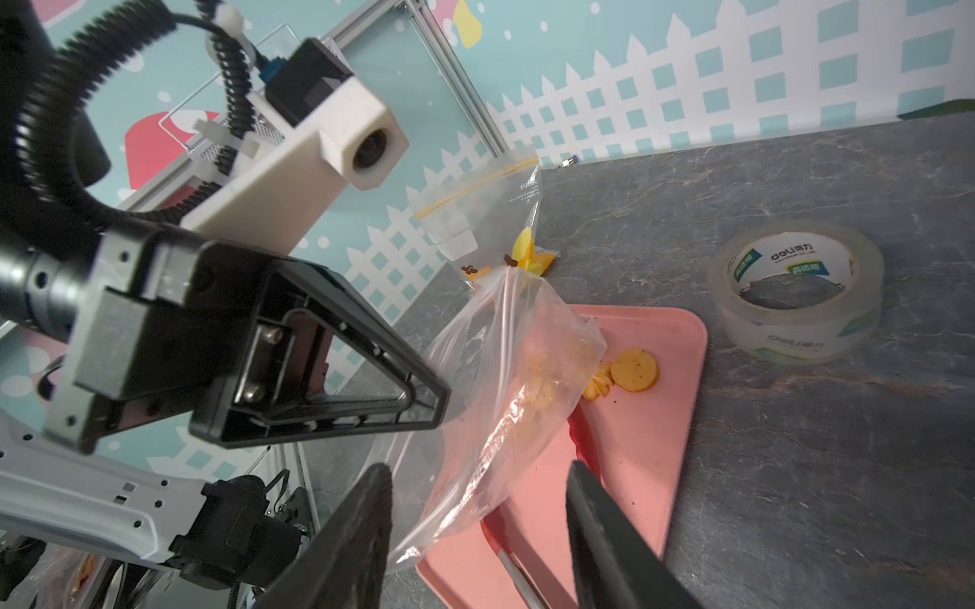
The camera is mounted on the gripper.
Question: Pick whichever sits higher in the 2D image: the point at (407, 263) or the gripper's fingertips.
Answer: the point at (407, 263)

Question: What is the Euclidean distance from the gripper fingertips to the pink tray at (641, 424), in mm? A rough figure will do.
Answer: 253 millimeters

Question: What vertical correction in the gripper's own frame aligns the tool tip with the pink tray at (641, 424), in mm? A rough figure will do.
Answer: down: 139 millimeters

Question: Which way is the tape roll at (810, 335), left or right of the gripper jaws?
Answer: right

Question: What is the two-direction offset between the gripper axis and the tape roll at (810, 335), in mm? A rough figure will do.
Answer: right: 230 millimeters, down: 42 millimeters

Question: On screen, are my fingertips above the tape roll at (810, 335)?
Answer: no

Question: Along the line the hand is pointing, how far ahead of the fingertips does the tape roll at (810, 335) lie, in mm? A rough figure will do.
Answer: 141 millimeters

